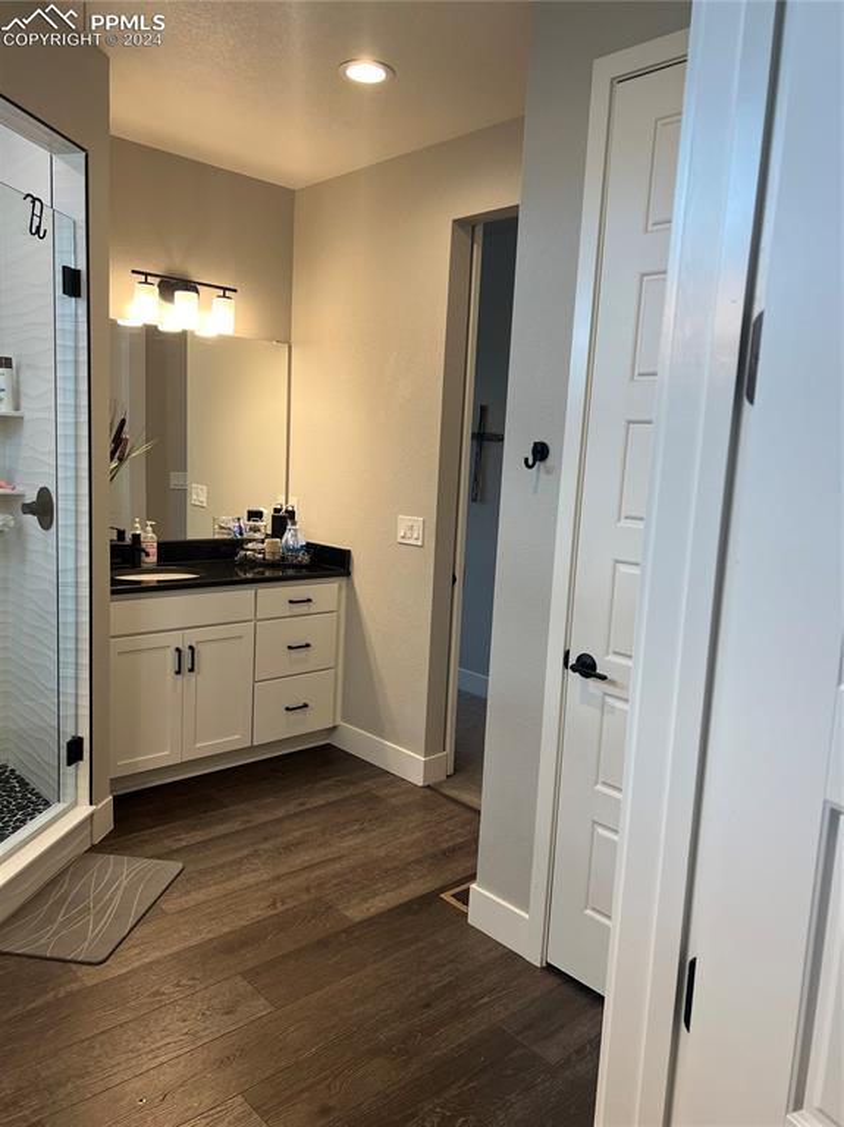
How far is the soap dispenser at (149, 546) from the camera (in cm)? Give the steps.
Edges: (148, 520), (149, 566)
Actual size ≈ 20.9 cm
Size in the image = sqrt((149 - 148)^2 + (566 - 520)^2) = 46 px
Focal length ≈ 800 px
Distance from the camera = focal length * actual size / size in the image = 800 * 20.9 / 46 = 363.5 cm
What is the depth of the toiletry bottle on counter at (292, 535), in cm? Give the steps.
Edges: (290, 506), (295, 564)
Actual size ≈ 28.9 cm
Size in the image = sqrt((295 - 290)^2 + (564 - 506)^2) = 58 px
Distance from the camera = focal length * actual size / size in the image = 800 * 28.9 / 58 = 398.6 cm
